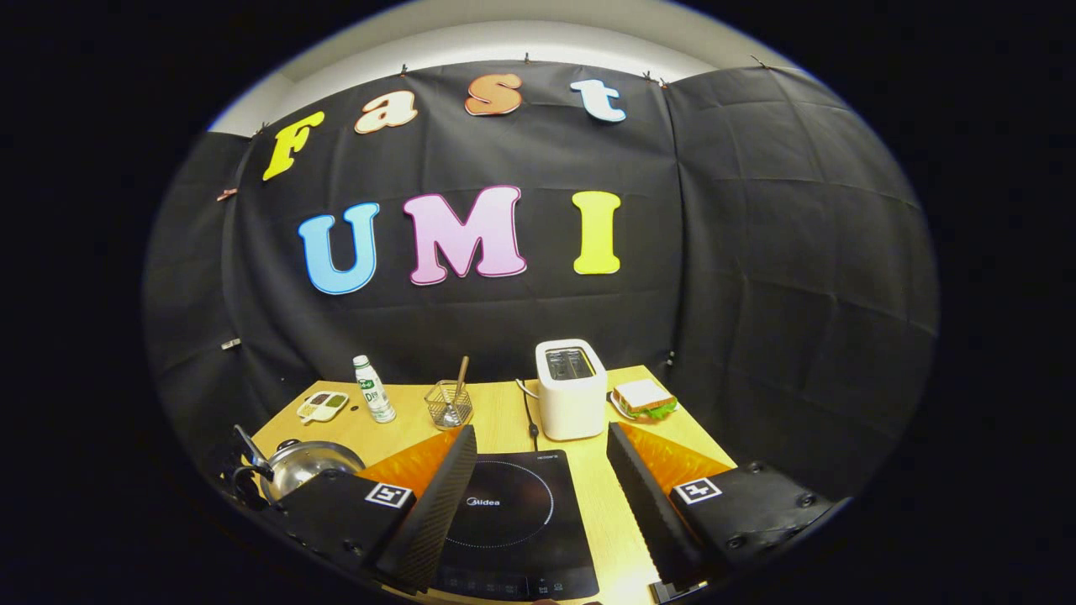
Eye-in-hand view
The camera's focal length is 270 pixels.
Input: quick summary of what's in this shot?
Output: A fisheye view of a gripper over a table with an induction cooktop, kettle-like metal pot, bottle, wire basket, toaster and sandwich, with colorful letters on a black curtain behind.
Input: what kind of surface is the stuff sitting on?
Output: a light wooden table
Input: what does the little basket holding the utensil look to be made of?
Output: metal wire
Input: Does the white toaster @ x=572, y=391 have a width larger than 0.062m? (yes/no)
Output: yes
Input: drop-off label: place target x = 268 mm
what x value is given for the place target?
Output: 268 mm
